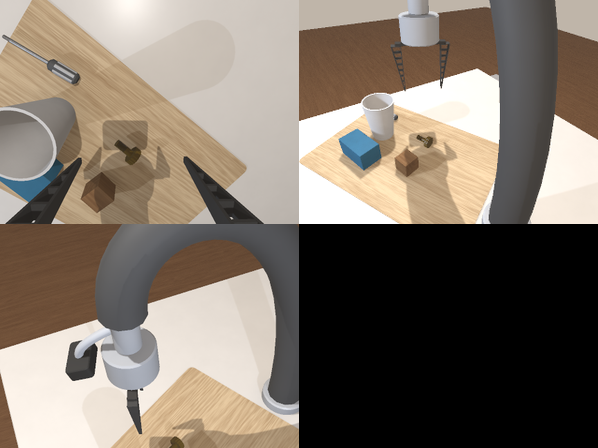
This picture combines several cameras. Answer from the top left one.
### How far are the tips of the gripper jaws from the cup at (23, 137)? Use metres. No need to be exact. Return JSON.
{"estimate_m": 0.16}

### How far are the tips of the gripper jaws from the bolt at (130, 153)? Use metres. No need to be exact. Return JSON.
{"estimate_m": 0.13}

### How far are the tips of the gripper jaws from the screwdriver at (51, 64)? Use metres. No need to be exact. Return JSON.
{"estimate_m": 0.17}

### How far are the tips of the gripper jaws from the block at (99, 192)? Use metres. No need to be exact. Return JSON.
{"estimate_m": 0.16}

